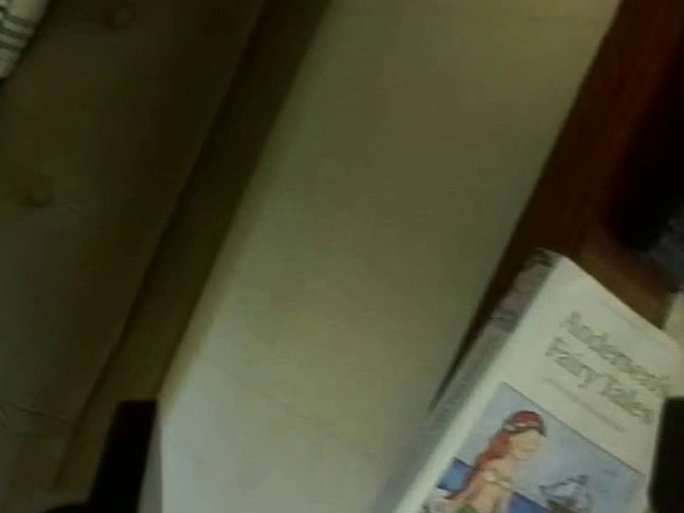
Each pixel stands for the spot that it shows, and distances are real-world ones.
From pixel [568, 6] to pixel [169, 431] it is 0.476 m.
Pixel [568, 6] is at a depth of 0.718 m.
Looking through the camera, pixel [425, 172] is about 0.753 m away.
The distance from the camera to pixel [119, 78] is 0.749 m.
